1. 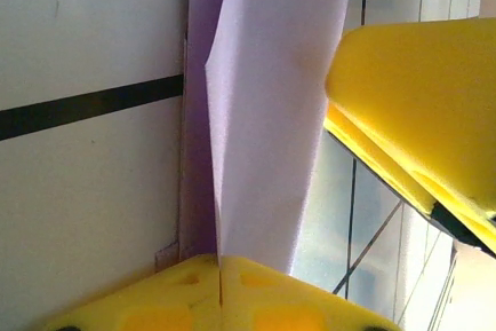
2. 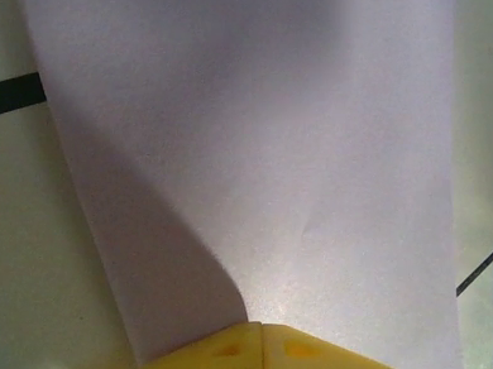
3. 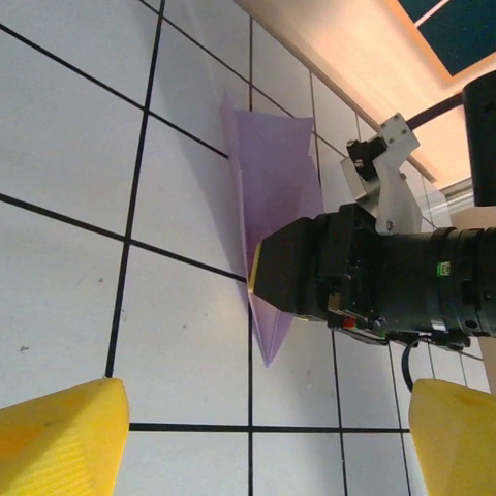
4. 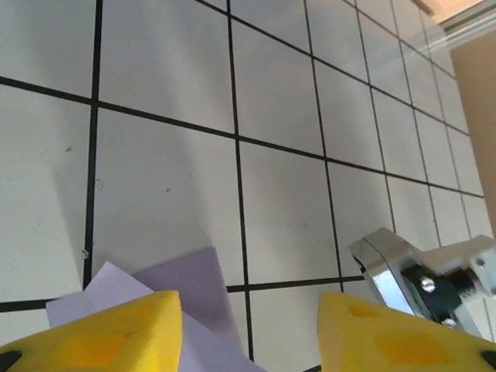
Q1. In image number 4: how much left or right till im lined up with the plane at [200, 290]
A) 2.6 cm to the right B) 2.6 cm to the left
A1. B

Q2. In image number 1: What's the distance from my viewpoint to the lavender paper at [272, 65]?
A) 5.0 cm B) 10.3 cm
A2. B

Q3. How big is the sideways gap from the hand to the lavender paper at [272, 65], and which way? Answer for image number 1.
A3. 1.3 cm to the right

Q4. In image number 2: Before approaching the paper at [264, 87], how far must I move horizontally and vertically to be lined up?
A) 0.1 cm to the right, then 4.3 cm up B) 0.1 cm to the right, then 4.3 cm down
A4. A

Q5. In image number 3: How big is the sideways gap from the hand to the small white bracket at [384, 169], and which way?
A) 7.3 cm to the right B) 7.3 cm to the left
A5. A

